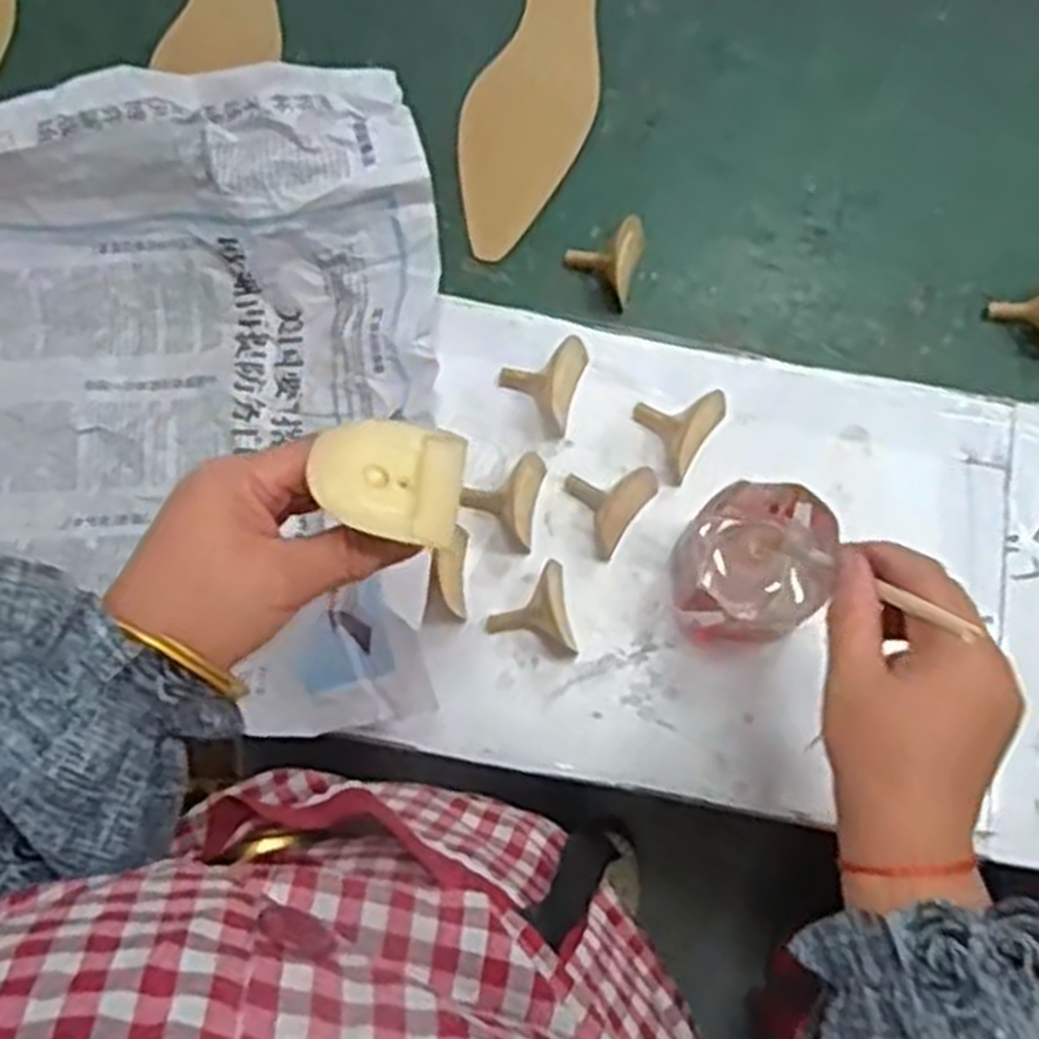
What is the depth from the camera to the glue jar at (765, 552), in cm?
54.2
